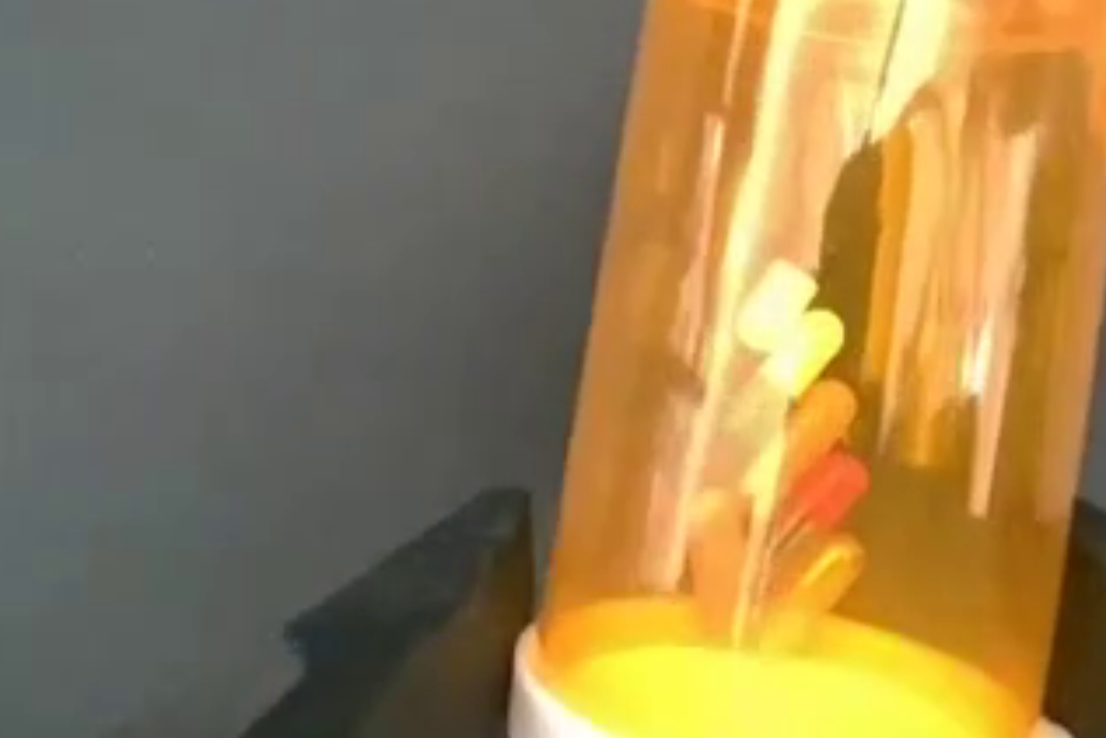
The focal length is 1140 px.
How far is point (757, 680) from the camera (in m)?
0.077
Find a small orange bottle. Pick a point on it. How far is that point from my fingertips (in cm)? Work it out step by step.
Where the fingertips would meet: pixel (761, 548), depth ≈ 11.0 cm
Small orange bottle: pixel (782, 652), depth ≈ 7.7 cm
Ahead = object depth - fingertip depth = 7.7 - 11.0 = -3.3 cm
Right of the fingertips ≈ -0.2 cm
Down from the fingertips ≈ 0.2 cm
Straight-line distance = √(ahead² + right² + down²) = √((-3.3)² + (-0.2)² + 0.2²) = 3.3 cm
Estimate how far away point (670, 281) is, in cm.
8.3
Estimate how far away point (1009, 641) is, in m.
0.081
